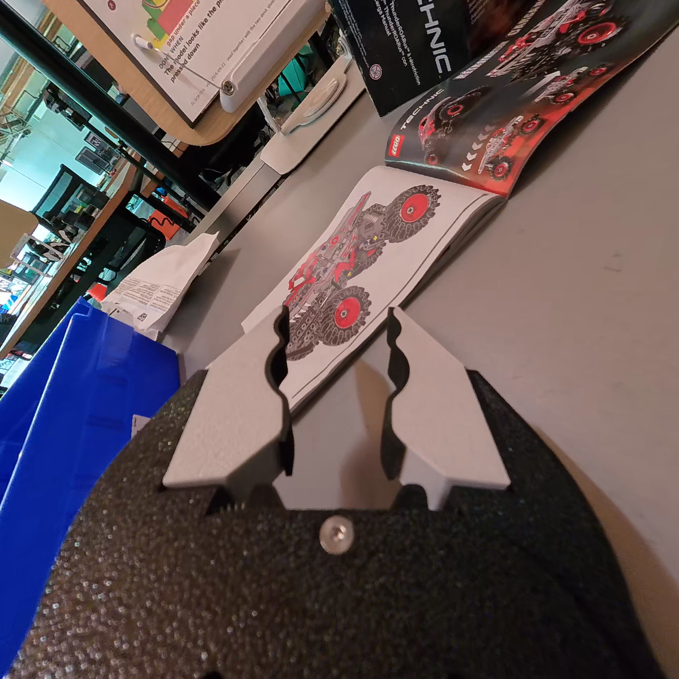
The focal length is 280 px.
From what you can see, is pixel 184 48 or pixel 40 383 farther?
pixel 40 383

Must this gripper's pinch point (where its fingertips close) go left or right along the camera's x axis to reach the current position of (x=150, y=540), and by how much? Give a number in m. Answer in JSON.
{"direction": "left", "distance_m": 0.035}

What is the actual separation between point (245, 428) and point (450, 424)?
54mm

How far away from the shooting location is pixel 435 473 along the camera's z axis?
0.210 ft

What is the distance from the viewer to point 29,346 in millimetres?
1886

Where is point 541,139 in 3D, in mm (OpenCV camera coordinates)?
(108, -107, 153)

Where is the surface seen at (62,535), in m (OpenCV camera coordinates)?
(-0.139, 0.098, 0.143)

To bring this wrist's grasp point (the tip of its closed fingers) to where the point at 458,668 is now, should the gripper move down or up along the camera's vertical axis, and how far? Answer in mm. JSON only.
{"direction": "down", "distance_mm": 57}

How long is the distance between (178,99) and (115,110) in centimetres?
43.0

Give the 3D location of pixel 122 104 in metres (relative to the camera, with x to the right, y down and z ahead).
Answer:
(-1.996, -2.166, 2.625)

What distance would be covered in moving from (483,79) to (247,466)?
0.950ft

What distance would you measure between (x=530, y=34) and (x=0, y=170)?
20.214ft

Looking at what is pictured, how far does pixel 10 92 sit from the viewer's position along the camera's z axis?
4.06m

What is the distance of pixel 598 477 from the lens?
9.8cm

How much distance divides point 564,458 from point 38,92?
722.1cm

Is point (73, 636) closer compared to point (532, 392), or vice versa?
point (73, 636)

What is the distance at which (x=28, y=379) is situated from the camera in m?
0.29

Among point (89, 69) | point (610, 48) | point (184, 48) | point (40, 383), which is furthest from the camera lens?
point (89, 69)

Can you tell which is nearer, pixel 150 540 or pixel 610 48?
pixel 150 540

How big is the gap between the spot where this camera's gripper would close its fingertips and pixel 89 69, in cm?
175.1

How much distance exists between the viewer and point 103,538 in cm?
5.3

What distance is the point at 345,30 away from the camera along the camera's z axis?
0.24 m

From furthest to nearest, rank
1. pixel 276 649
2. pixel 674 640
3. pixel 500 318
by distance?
pixel 500 318, pixel 674 640, pixel 276 649

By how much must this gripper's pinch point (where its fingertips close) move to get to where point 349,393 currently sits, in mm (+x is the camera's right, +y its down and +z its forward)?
(6, 47, 21)

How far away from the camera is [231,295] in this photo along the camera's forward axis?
1.069 ft

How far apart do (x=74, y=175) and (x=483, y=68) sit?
2.48 metres

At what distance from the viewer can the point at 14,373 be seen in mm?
4373
